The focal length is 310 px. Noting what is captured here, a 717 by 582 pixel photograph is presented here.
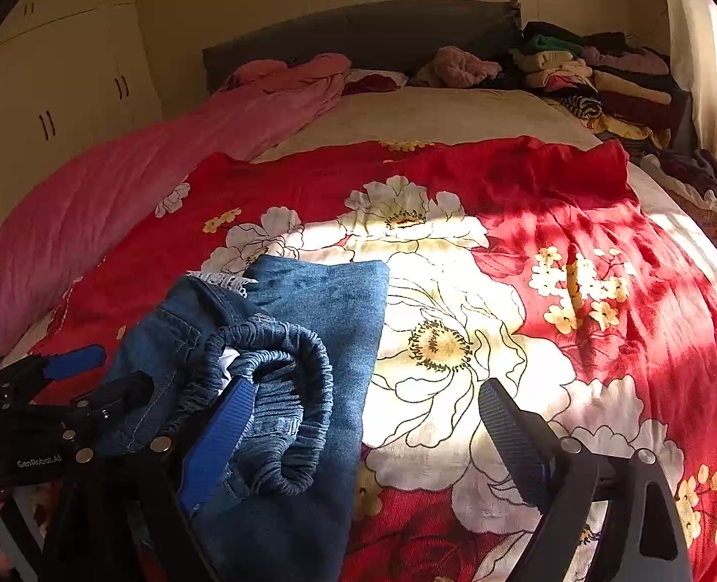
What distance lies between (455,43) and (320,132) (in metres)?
1.273

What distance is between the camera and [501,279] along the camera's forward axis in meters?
0.226

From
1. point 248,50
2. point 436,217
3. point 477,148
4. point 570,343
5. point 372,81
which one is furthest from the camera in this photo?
point 248,50

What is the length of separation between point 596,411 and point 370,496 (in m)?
0.132

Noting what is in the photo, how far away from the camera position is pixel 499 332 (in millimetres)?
190

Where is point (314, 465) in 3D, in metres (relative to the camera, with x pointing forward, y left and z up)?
(0.121, 0.020, -0.078)

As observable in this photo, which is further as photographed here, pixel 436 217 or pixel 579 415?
pixel 436 217

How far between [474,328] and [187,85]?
2.825 m

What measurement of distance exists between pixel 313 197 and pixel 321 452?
281mm

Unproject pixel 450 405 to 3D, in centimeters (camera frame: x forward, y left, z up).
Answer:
(15.5, -5.1, -6.3)

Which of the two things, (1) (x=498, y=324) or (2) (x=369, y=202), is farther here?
(2) (x=369, y=202)

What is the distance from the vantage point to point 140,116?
5.937 ft

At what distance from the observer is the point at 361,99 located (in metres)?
1.135

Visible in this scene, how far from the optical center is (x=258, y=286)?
0.216 meters

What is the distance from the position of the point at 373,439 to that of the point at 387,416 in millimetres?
16

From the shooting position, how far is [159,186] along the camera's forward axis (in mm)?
474

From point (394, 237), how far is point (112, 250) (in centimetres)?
49.5

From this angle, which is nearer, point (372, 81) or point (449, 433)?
point (449, 433)

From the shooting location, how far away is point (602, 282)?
193mm

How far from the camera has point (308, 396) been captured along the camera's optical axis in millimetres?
143

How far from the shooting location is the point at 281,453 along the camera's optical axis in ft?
0.378

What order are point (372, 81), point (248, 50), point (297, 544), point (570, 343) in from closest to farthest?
point (297, 544) → point (570, 343) → point (372, 81) → point (248, 50)

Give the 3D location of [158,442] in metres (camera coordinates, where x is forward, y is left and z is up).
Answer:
(0.066, 0.058, -0.043)
